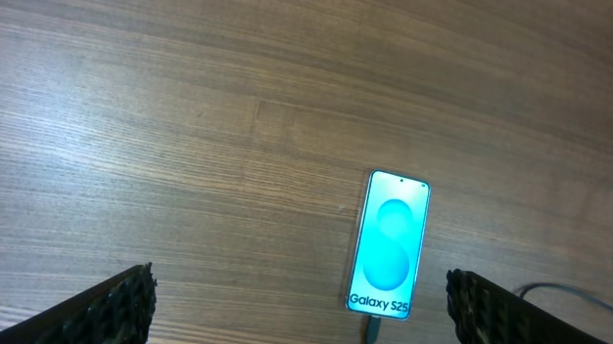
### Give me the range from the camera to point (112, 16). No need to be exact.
It's roughly 30 centimeters from the lens.

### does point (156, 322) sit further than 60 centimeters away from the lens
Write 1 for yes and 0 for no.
0

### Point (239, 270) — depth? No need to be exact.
About 30 centimeters.

